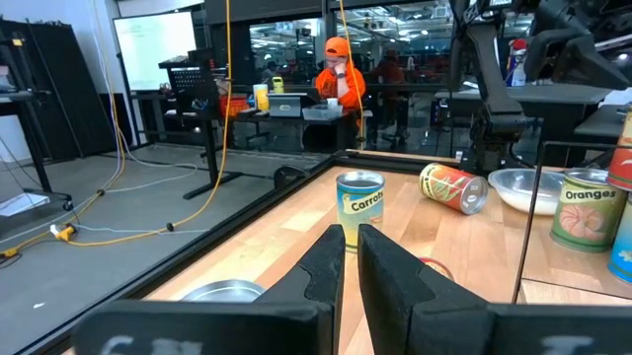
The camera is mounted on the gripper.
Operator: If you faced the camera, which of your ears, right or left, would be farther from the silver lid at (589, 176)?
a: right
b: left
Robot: a
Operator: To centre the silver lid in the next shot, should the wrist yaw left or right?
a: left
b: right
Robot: b
